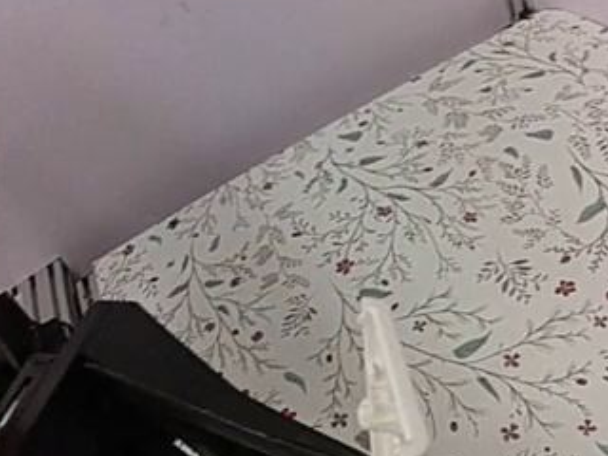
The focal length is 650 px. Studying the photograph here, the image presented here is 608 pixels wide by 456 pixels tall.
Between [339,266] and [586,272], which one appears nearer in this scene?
[586,272]

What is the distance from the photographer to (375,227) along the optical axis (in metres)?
0.631

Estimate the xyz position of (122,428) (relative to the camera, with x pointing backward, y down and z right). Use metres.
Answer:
(-0.173, 0.056, -0.052)

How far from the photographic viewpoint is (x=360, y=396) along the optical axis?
49.9 centimetres

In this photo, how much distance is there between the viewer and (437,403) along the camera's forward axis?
467 millimetres

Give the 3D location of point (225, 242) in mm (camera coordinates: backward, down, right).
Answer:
(-702, 16, -85)

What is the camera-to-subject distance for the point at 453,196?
62.1 centimetres

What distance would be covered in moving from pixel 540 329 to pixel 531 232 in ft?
0.354

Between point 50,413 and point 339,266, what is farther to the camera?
point 339,266

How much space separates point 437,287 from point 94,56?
1.494ft

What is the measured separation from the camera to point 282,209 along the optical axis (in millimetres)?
706

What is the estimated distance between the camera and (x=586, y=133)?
612mm

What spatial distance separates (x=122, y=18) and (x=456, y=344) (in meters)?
0.498

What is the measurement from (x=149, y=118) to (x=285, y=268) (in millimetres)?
270

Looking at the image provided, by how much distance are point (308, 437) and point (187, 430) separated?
54mm

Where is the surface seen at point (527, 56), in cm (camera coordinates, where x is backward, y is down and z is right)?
(-75.2, -21.4, 27.5)

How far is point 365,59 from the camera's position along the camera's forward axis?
0.839 m

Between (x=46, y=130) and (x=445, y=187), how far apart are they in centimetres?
45.7

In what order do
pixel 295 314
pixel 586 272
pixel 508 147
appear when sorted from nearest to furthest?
1. pixel 586 272
2. pixel 295 314
3. pixel 508 147

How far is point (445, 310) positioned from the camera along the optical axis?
1.728 feet

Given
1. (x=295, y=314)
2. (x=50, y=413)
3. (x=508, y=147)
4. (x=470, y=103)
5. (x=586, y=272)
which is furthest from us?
(x=470, y=103)

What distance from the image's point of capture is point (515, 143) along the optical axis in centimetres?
64.5

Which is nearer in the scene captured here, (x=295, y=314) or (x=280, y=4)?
(x=295, y=314)
